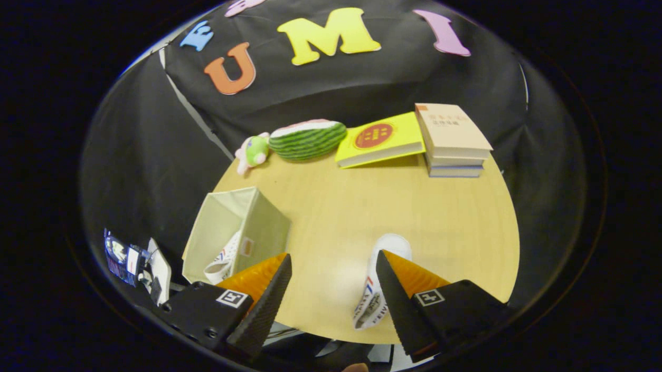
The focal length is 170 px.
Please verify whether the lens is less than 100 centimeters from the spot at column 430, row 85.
yes
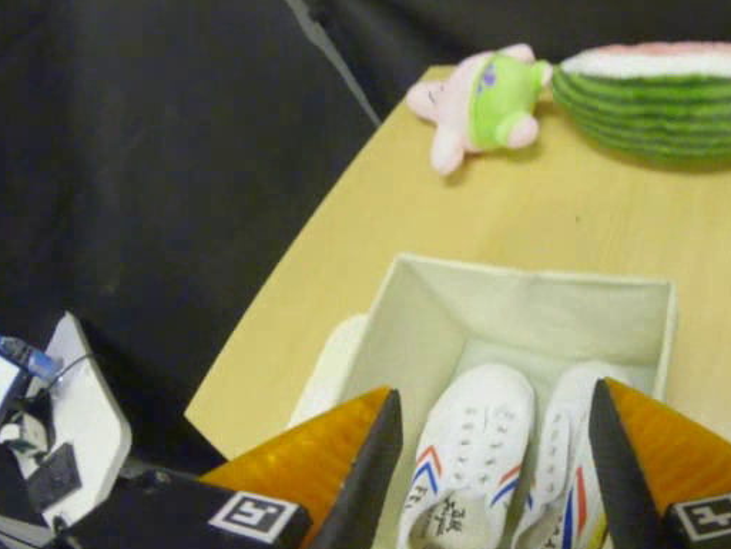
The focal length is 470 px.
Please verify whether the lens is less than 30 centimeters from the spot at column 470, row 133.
no
